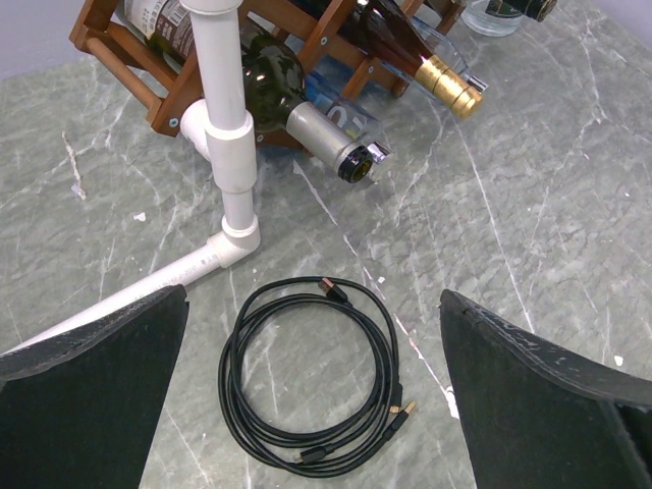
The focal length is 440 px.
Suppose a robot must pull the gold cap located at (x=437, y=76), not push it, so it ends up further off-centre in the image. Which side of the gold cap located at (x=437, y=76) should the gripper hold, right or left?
right
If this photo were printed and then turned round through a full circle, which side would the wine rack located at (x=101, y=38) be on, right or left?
left
